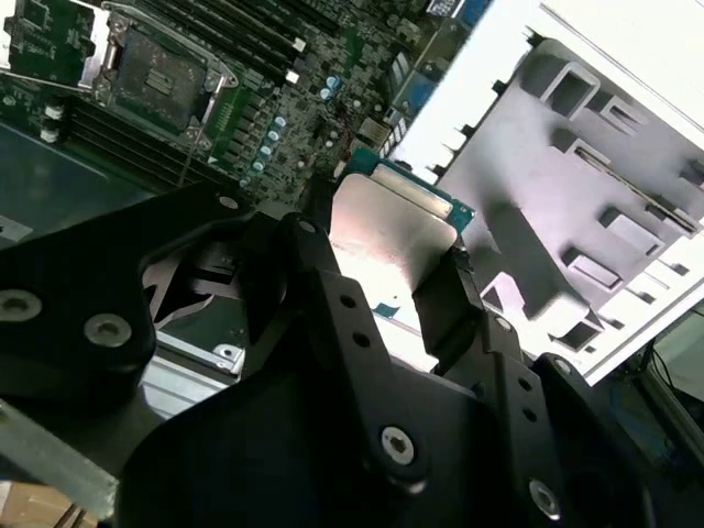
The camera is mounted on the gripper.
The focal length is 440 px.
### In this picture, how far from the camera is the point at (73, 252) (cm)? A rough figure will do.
7

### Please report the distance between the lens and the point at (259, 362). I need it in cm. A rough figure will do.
9

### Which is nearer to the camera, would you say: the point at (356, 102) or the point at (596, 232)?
point at (356, 102)

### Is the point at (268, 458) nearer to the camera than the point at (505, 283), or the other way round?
point at (268, 458)

